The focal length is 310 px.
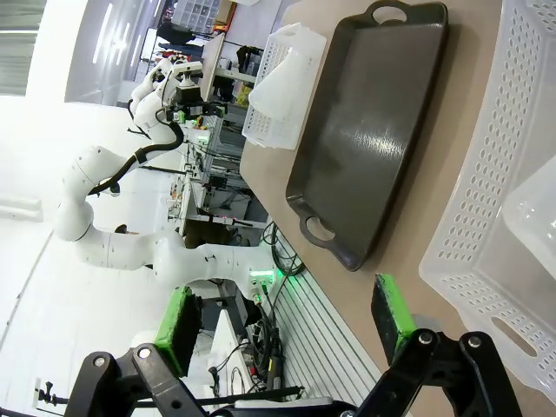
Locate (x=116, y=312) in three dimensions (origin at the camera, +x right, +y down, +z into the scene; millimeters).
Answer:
(-1487, 895, 2534)

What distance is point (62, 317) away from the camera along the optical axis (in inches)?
85.94

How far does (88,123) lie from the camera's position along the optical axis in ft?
10.293

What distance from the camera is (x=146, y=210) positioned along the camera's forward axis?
3.497 m

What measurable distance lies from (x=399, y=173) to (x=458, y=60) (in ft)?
0.547

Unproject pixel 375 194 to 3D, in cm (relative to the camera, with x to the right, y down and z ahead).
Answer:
(13.8, -3.0, 43.3)

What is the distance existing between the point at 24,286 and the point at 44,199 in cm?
128.1

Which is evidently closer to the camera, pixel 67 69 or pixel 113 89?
pixel 67 69

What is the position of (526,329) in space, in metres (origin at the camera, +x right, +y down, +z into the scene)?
(0.207, 0.096, 0.191)

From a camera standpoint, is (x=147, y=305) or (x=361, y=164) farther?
(x=147, y=305)

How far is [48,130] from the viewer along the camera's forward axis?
2.892 metres

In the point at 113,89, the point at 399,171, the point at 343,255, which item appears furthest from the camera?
the point at 113,89

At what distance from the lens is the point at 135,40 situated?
158.17 inches

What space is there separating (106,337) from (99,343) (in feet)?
0.300

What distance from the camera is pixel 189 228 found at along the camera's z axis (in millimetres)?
2922

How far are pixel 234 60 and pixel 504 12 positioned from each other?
5.215 meters

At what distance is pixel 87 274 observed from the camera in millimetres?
2690

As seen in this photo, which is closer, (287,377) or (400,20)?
(400,20)

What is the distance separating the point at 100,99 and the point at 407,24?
4615mm

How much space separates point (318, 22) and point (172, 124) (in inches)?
17.68

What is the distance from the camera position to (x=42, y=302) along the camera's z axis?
2.175 metres

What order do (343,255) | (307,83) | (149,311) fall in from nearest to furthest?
1. (343,255)
2. (307,83)
3. (149,311)

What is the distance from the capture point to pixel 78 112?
3.046 metres
